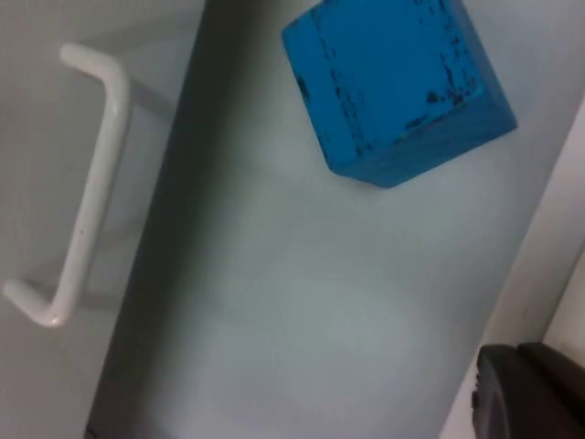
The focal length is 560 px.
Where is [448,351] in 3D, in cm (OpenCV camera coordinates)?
(5.5, 4.4, 20.4)

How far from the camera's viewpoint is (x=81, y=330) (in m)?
0.173

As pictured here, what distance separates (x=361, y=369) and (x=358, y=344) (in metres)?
0.010

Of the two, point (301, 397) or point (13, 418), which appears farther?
point (301, 397)

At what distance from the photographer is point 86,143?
15.4 cm

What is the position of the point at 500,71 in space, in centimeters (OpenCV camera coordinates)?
(7.2, -5.6, 19.9)

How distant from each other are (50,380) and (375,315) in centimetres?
11.8

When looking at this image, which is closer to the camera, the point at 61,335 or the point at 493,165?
the point at 61,335

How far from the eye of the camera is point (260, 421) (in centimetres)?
25.4

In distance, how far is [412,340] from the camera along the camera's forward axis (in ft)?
0.697

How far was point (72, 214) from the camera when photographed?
15.7cm

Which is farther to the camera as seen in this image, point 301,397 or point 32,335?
point 301,397

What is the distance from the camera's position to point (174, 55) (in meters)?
0.165

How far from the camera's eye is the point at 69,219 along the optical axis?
157 millimetres

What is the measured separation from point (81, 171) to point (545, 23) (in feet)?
0.518

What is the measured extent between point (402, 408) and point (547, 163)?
0.103 m

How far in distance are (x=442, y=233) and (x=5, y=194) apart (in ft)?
0.472

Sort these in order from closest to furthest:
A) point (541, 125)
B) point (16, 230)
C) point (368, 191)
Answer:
point (16, 230), point (541, 125), point (368, 191)

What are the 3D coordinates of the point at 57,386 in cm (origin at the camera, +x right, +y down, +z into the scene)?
(-7.3, 4.8, 17.3)

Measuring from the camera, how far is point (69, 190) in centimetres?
15.5

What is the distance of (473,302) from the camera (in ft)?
0.655

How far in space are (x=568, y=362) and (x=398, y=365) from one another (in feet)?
0.370

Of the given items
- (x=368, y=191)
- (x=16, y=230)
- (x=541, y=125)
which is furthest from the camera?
(x=368, y=191)
